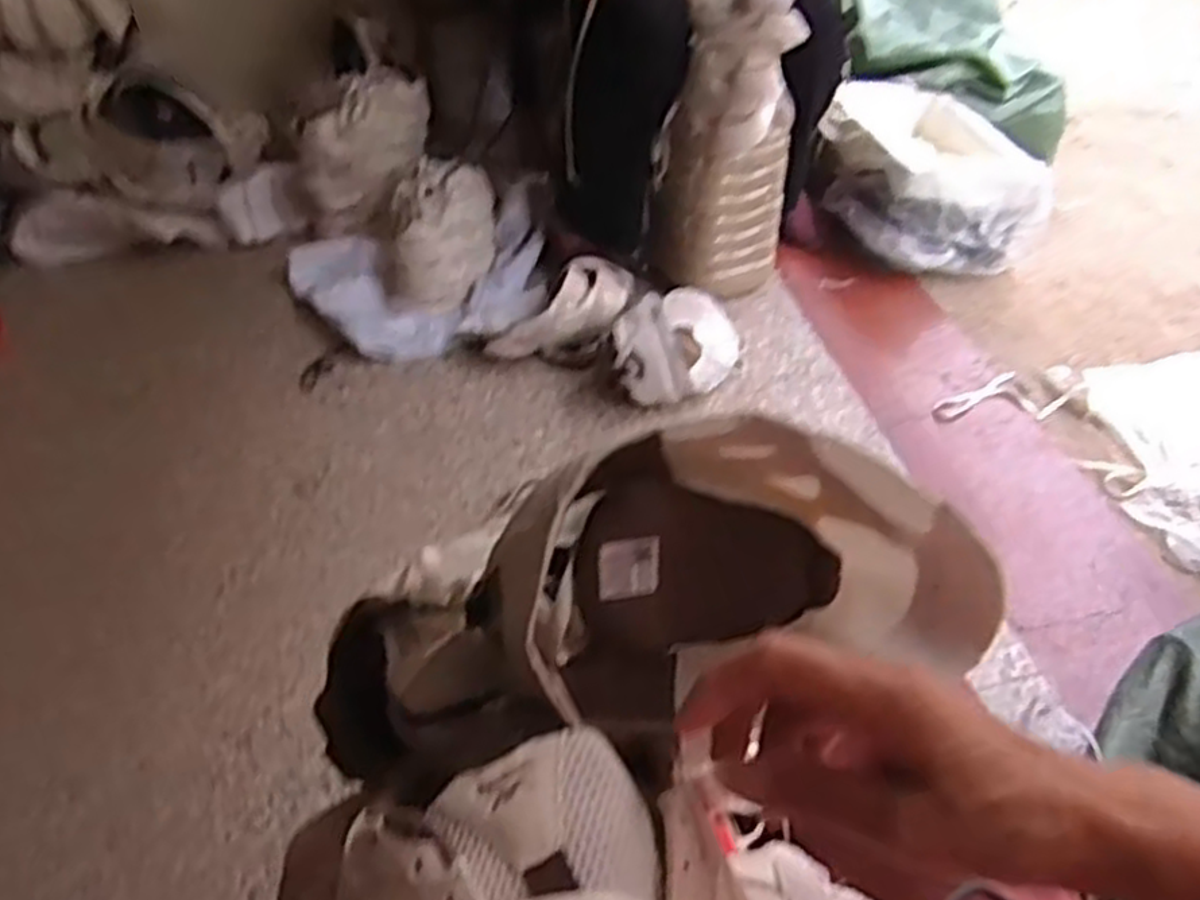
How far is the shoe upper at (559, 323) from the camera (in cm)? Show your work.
Edge pixels: (504, 360), (608, 260)
Actual size ≈ 21.3 cm
Apparent size = √((608 − 504)² + (360 − 260)²) = 144 px
Focal length ≈ 940 px
Distance from the camera = focal length × actual size ÷ apparent size = 940 × 21.3 ÷ 144 = 139.0 cm
